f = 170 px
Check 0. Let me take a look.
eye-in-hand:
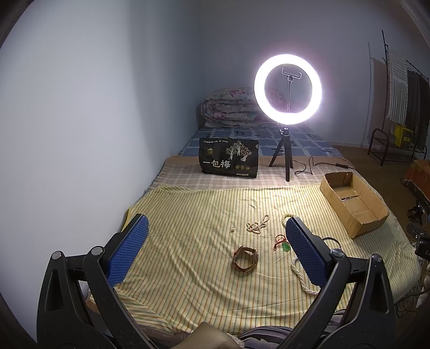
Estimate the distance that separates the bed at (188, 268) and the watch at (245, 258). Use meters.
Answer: The Euclidean distance from the bed at (188, 268) to the watch at (245, 258) measures 0.134 m.
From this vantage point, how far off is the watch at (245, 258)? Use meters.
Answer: The distance between the lens and the watch at (245, 258) is 0.344 m.
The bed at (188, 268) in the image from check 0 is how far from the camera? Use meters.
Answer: The depth of the bed at (188, 268) in the image from check 0 is 0.324 m.
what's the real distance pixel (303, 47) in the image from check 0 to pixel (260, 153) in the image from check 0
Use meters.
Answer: Pixel (303, 47) in the image from check 0 and pixel (260, 153) in the image from check 0 are 1.520 m apart.
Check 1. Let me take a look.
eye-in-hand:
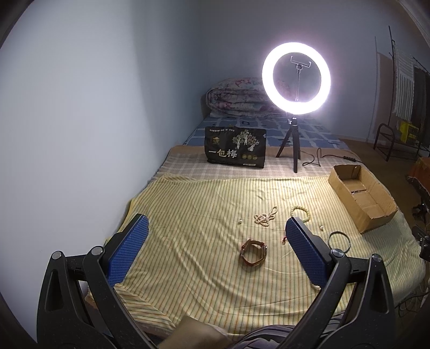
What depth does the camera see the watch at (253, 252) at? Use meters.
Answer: As far as I can tell, the watch at (253, 252) is 0.329 m from the camera.
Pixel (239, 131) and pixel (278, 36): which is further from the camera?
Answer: Comparing how far pixel (239, 131) and pixel (278, 36) are from the camera, the farther is pixel (278, 36).
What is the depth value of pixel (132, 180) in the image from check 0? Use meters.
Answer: Looking through the camera, pixel (132, 180) in the image from check 0 is about 0.524 m away.
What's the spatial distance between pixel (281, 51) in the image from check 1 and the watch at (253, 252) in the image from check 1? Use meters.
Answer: As the crow flies, pixel (281, 51) in the image from check 1 to the watch at (253, 252) in the image from check 1 is 0.580 m.
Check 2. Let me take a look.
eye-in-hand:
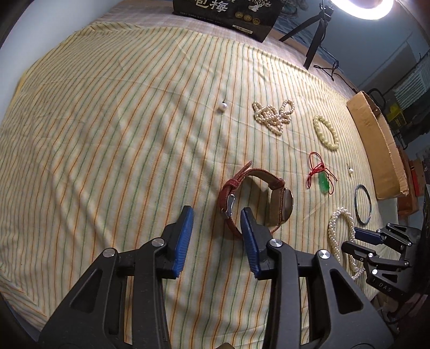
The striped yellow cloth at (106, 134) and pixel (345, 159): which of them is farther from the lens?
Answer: Checking the striped yellow cloth at (106, 134) against pixel (345, 159), the farther from the camera turns out to be pixel (345, 159).
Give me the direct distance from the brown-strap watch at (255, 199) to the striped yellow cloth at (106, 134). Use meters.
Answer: The distance separating the brown-strap watch at (255, 199) and the striped yellow cloth at (106, 134) is roughly 0.142 m.
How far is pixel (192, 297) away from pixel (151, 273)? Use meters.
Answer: The distance of pixel (192, 297) from pixel (151, 273) is about 0.069 m.
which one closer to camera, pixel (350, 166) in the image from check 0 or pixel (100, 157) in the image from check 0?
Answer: Of pixel (100, 157) in the image from check 0 and pixel (350, 166) in the image from check 0, the one nearer the lens is pixel (100, 157) in the image from check 0.
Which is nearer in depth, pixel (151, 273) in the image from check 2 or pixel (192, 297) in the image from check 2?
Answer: Comparing how far pixel (151, 273) in the image from check 2 and pixel (192, 297) in the image from check 2 are from the camera, the nearer is pixel (151, 273) in the image from check 2.
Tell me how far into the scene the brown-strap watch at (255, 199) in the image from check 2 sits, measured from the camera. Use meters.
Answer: The picture puts the brown-strap watch at (255, 199) in the image from check 2 at a depth of 0.140 m.
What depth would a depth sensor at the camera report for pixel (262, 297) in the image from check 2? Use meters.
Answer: The distance between the camera and pixel (262, 297) in the image from check 2 comes out to 0.110 m.
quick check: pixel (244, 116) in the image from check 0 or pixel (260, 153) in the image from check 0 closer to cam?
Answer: Of pixel (244, 116) in the image from check 0 and pixel (260, 153) in the image from check 0, nearest the camera position is pixel (260, 153) in the image from check 0.
